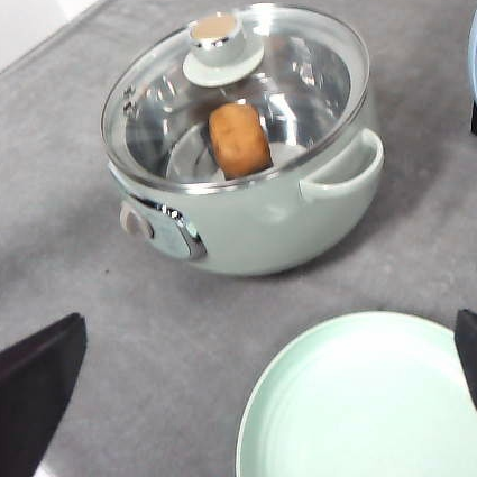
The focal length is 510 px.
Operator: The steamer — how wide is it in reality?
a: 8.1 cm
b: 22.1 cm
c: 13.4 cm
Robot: b
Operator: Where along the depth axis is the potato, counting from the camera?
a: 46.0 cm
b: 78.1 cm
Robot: a
